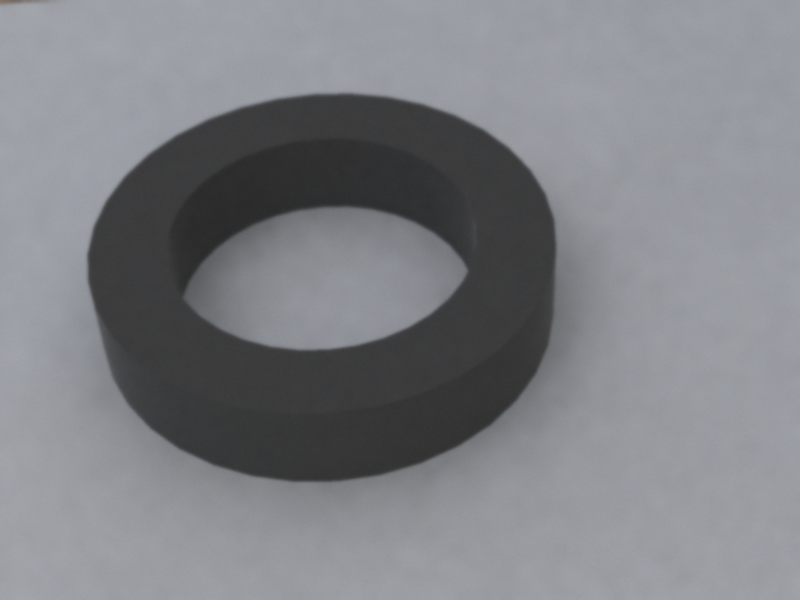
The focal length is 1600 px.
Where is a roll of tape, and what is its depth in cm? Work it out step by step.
Location: (342, 389)
Edges: (89, 287), (554, 287)
Apparent size = 554 - 89 = 465 px
Physical size: about 11.1 cm
Depth = focal length * physical size / apparent size = 1600 * 11.1 / 465 = 38.2 cm
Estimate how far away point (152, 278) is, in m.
0.38
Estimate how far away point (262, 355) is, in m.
0.36
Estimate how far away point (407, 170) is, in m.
0.42
